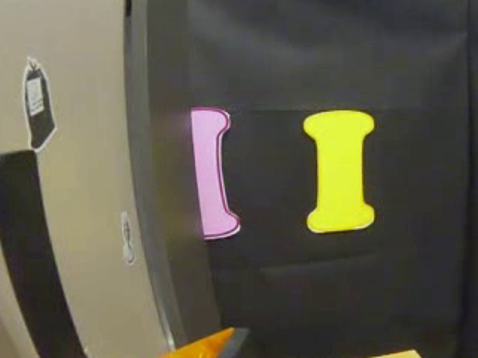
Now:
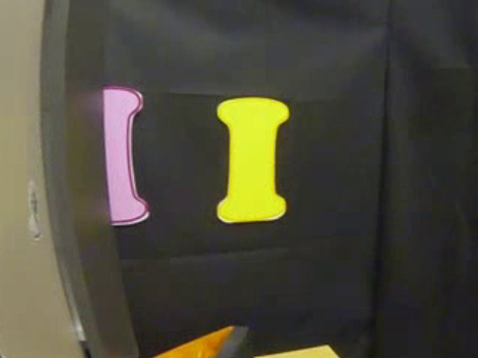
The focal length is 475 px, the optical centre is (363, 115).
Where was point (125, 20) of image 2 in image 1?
[207, 42]
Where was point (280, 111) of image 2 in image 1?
[366, 122]
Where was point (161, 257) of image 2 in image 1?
[253, 268]
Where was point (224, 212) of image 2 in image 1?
[314, 223]
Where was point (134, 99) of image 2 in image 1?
[222, 118]
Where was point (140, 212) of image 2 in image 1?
[232, 226]
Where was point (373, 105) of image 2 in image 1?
[458, 110]
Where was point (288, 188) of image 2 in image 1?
[376, 197]
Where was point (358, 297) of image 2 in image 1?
[448, 302]
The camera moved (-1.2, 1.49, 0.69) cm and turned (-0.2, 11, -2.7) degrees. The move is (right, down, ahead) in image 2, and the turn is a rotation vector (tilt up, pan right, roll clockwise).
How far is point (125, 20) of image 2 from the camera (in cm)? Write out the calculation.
Same point in image 1: (207, 42)
Lens distortion: too large to triangulate
Estimated depth ≈ 78.0 cm
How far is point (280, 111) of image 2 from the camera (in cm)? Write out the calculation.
Same point in image 1: (366, 122)
Lens distortion: small
Corrected for the turn = (366, 122) rotated by (0.2, -11, 2.7) degrees = (274, 118)
Disparity in y = 118 - 111 = 7 px, too small to triangulate
Estimated depth ≈ 94.9 cm
